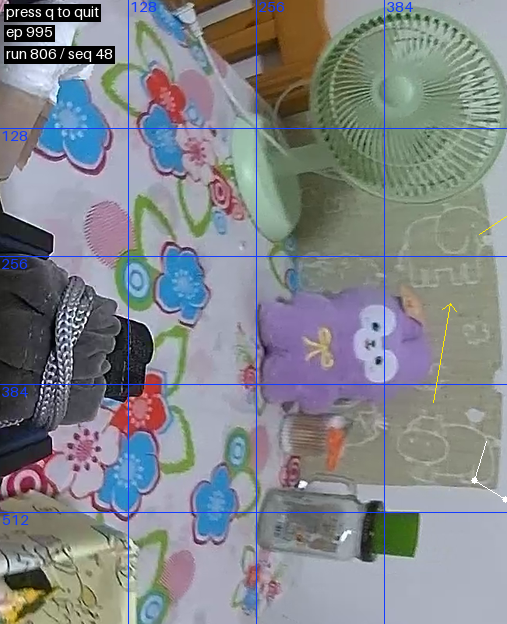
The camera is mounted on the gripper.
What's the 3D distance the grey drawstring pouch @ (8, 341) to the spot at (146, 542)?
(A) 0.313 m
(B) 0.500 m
A
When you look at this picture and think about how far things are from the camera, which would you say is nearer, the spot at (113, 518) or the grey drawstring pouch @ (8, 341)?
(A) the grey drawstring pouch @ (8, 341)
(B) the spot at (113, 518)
A
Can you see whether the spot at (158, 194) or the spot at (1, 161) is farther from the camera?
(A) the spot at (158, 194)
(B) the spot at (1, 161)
A
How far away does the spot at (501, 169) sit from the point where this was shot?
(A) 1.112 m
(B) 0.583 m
B
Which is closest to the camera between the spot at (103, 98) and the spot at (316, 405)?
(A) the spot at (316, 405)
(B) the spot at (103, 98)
B
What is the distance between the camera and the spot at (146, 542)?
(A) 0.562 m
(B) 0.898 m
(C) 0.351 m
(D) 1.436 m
C
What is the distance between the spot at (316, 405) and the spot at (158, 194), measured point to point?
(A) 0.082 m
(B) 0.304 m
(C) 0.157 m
B
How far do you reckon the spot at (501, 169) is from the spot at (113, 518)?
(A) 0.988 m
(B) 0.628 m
B
